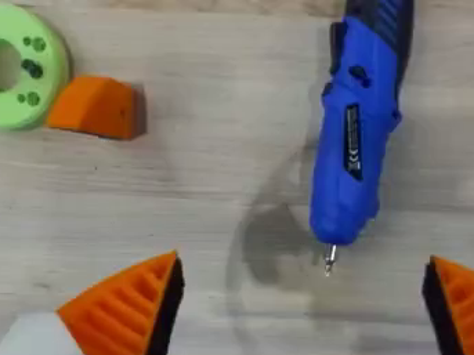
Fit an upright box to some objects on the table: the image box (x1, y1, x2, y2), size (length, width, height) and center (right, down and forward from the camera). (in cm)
1. orange plastic part: [47, 76, 137, 140], [3.7, 2.7, 8.7], [-8.8, -4.5, 35.8] cm

